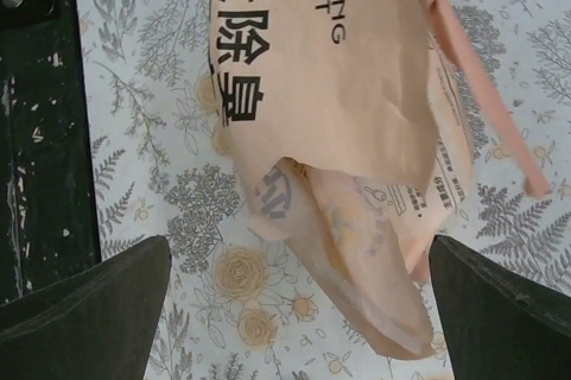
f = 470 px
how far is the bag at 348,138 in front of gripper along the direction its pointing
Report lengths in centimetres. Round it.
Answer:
4 cm ahead.
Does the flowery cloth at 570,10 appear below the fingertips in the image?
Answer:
No.
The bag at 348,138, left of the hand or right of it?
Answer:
I'm going with right.
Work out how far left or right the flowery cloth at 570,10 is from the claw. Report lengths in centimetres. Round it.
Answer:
Around 21 cm right.
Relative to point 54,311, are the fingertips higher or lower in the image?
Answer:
The fingertips are higher in the image.
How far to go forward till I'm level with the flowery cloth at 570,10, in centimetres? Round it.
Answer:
26 cm in the pointing direction.
